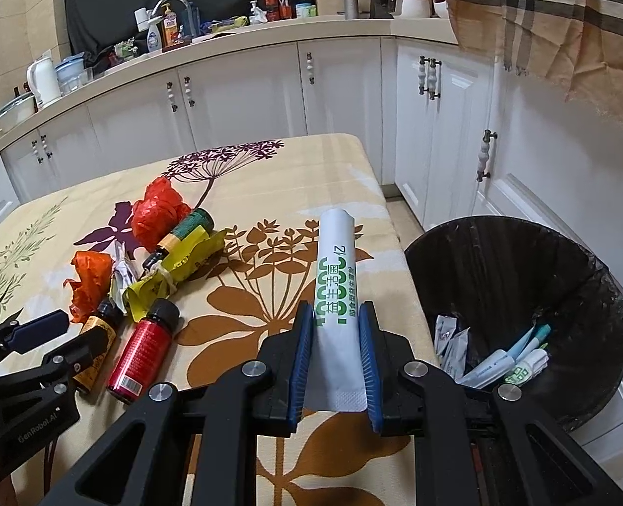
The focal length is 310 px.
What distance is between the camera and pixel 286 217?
0.263 m

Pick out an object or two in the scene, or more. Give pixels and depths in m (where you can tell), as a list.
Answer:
- black bin (524,313): 0.348 m
- plaid cloth (609,15)

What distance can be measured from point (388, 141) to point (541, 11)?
3.136 ft

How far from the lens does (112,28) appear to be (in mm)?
1110

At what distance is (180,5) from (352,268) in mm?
1768

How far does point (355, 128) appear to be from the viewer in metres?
1.126

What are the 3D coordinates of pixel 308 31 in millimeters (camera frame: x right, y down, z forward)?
(-28, -745, 840)

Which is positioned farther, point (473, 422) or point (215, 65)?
point (215, 65)

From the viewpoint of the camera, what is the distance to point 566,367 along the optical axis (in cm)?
24.0

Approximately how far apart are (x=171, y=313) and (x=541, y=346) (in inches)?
15.97

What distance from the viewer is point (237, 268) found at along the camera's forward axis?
0.735ft

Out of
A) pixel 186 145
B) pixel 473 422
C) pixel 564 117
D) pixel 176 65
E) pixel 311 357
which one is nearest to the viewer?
pixel 473 422

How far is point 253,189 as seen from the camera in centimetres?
30.9

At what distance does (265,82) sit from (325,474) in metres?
1.124

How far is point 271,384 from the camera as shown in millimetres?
78

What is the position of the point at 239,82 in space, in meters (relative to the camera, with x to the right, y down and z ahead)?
(-0.272, -0.604, 0.958)

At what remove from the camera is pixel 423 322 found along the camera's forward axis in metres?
0.169

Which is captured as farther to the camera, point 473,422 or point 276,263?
point 276,263
